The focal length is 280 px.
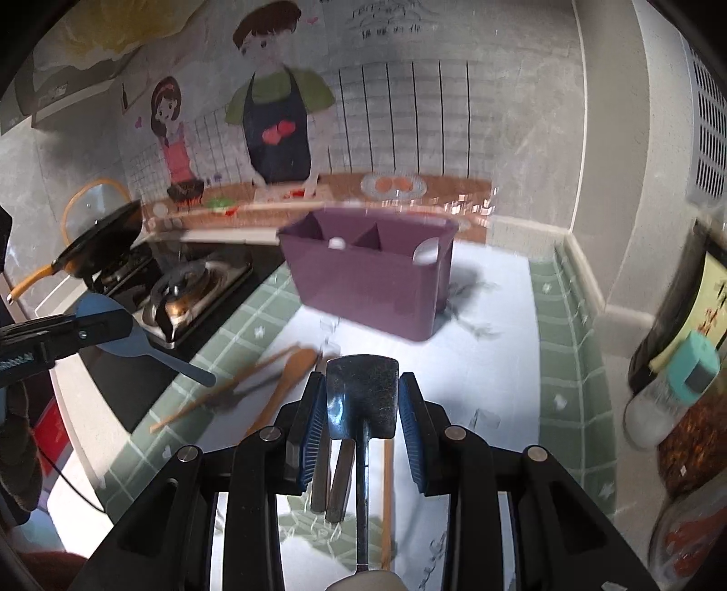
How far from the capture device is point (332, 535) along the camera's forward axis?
0.510ft

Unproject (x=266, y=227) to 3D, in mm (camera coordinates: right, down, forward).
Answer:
(-220, -188, 600)

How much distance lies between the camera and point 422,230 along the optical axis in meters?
0.286

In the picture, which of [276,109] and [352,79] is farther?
[276,109]

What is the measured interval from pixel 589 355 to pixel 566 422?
0.078m

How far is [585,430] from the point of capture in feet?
0.582

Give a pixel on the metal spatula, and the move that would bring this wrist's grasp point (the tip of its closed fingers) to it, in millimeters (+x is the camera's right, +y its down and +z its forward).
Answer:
(362, 396), offset (-1, 2, -10)

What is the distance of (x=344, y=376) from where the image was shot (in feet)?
0.402

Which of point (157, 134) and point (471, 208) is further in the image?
point (157, 134)

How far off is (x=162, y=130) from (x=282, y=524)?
932 mm

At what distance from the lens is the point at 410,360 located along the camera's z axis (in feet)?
0.920

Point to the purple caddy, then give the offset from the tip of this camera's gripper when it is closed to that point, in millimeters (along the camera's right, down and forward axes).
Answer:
(370, 277), offset (7, -66, 136)

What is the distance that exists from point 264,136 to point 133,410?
53.1cm

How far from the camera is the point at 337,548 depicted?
0.147 m

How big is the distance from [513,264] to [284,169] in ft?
1.515

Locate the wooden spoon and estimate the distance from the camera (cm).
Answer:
(291, 373), 27.7 cm

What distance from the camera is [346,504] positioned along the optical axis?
175mm

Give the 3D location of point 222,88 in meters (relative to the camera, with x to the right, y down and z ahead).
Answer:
(-0.301, -0.476, 0.407)

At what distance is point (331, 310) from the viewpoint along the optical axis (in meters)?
0.336

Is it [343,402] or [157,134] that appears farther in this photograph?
[157,134]
